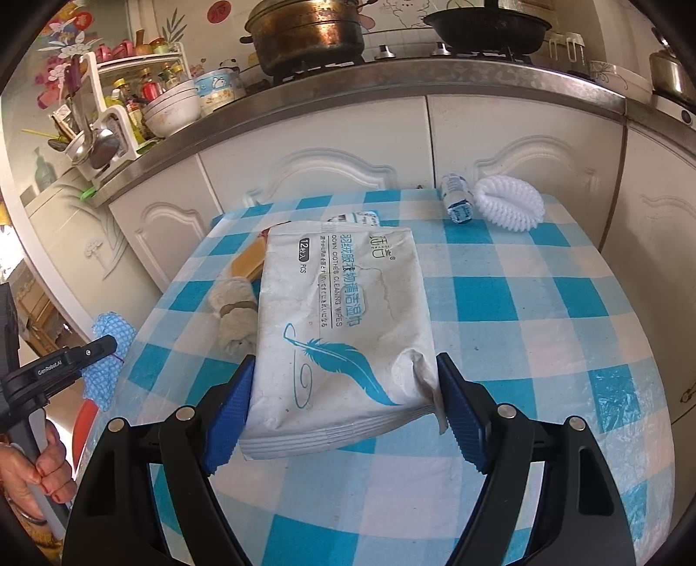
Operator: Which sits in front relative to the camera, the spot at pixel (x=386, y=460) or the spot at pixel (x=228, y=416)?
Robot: the spot at pixel (x=228, y=416)
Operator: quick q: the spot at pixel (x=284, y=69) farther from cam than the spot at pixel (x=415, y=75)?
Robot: yes
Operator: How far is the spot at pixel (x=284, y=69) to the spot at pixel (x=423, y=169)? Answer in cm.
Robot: 39.1 cm
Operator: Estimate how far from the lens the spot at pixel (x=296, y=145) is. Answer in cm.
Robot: 38.7 cm
